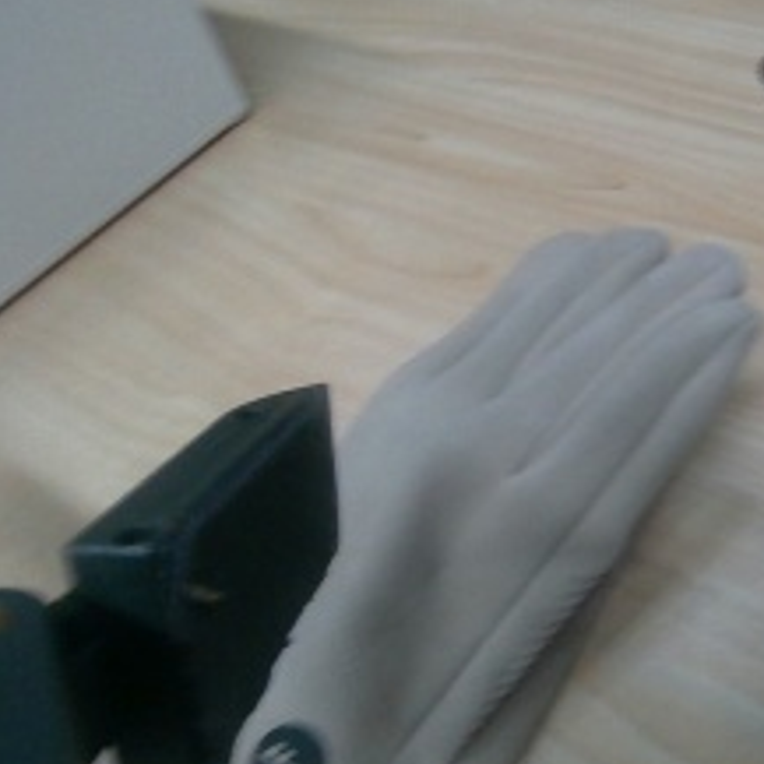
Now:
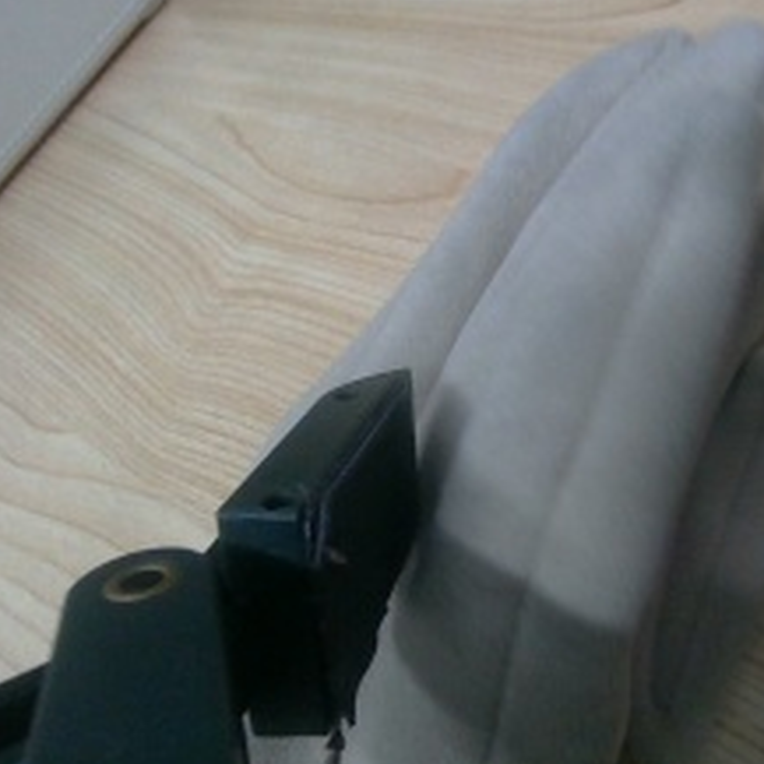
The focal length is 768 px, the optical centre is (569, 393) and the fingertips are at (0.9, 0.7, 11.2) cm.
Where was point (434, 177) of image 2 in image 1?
[464, 265]
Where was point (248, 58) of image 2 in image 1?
[321, 167]
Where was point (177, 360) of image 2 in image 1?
[275, 356]
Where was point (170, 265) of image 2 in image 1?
[263, 295]
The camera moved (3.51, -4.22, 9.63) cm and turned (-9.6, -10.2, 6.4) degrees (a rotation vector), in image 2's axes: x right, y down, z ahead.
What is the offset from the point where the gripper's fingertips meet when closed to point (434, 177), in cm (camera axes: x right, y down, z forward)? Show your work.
Same point in image 1: (464, 265)
Lens distortion: small
Corrected for the turn = (464, 265) rotated by (9.6, 10.2, -6.4) degrees = (579, 135)
Disparity in x = 579 - 434 = 145 px
Pixels from centre = 579 - 569 = 10 px
Depth = (focal length * move right - pixels from centre * move ahead) / disparity = (768 * 3.51 - 10 * 9.63) / 145 = (2695.68 - 96.3) / 145 = 2599.38 / 145 = 17.9 cm
Right of the camera = (x - centre x) * depth / focal length = (434 - 569) * 17.9 / 768 = -3.1 cm
Down from the camera = (y - centre y) * depth / focal length = (177 - 393) * 17.9 / 768 = -5.0 cm
Offset = (right, down, depth) - fingertips = (-3.1, -5.0, 17.9) - (0.9, 0.7, 11.2) = (-4.0, -5.7, 6.7) cm
Between the fingers? no
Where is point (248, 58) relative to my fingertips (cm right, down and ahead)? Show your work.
Same point in image 1: (321, 167)
Lens distortion: small
Corrected for the turn = (321, 167) rotated by (9.6, 10.2, -6.4) degrees = (424, 55)
Disparity in x = 424 - 248 = 176 px
Pixels from centre = 424 - 569 = -145 px
Depth = (focal length * move right - pixels from centre * move ahead) / disparity = (768 * 3.51 - (-145) * 9.63) / 176 = (2695.68 - (-1396.35)) / 176 = 4092.03 / 176 = 23.3 cm
Right of the camera = (x - centre x) * depth / focal length = (248 - 569) * 23.3 / 768 = -9.7 cm
Down from the camera = (y - centre y) * depth / focal length = (58 - 393) * 23.3 / 768 = -10.2 cm
Offset = (right, down, depth) - fingertips = (-9.7, -10.2, 23.3) - (0.9, 0.7, 11.2) = (-10.6, -10.9, 12.1) cm
Between the fingers? no
